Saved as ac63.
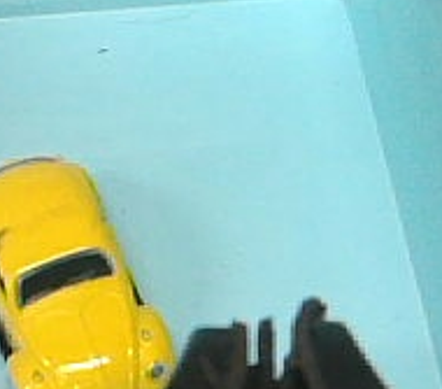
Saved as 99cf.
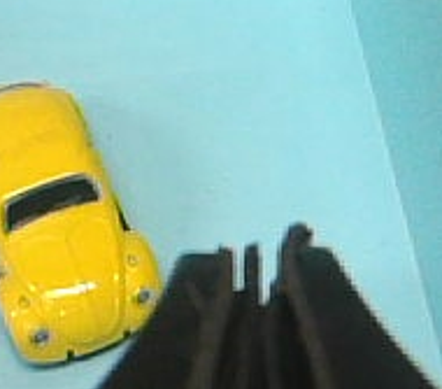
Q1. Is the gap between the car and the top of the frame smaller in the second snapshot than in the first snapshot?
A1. Yes

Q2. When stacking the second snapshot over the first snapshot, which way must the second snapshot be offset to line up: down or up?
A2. Down

